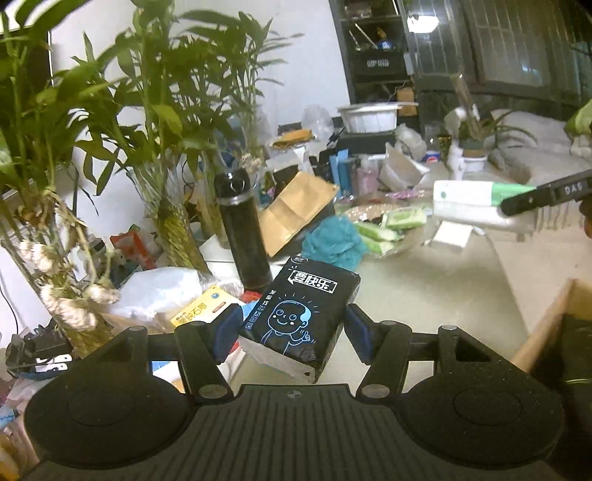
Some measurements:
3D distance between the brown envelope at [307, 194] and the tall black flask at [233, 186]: 8.4in
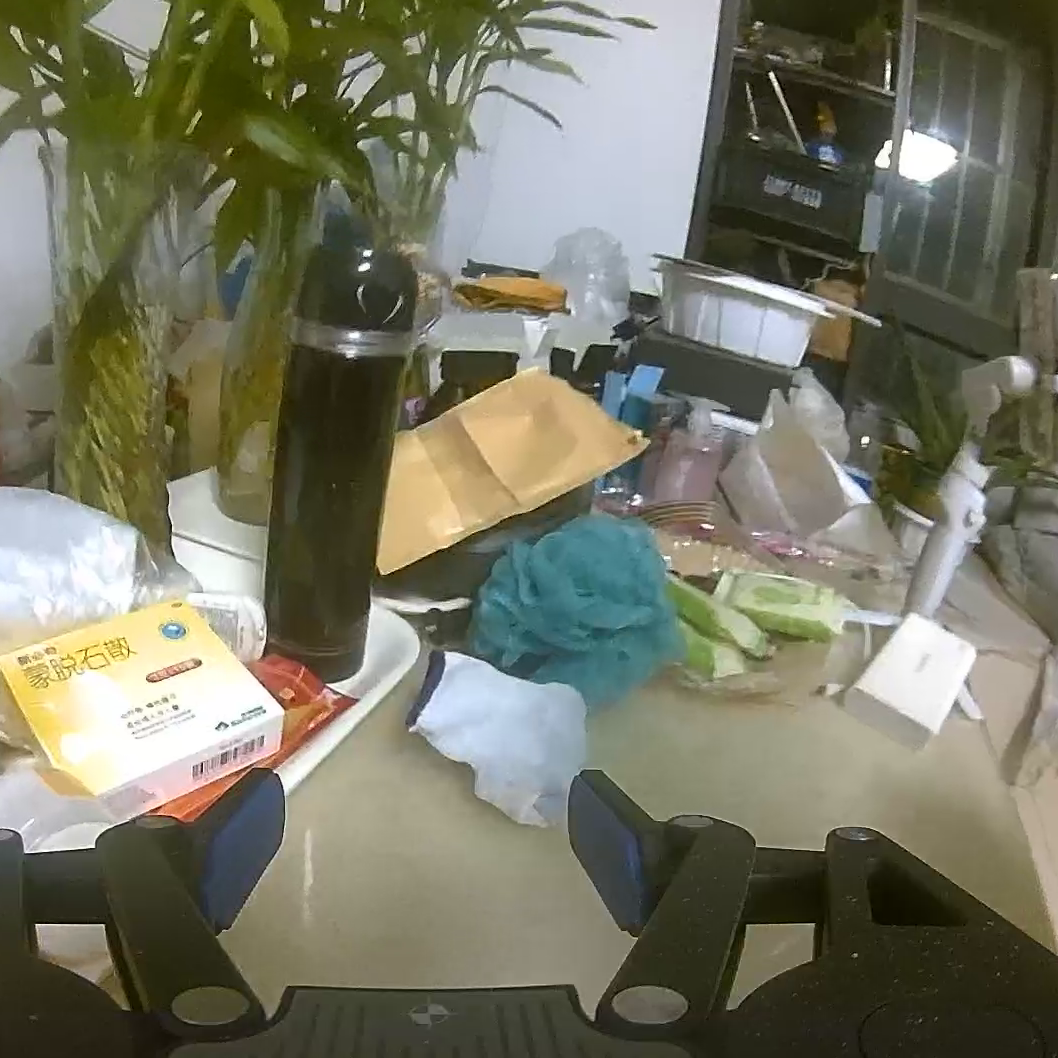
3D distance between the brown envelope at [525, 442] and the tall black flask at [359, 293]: 8.3in
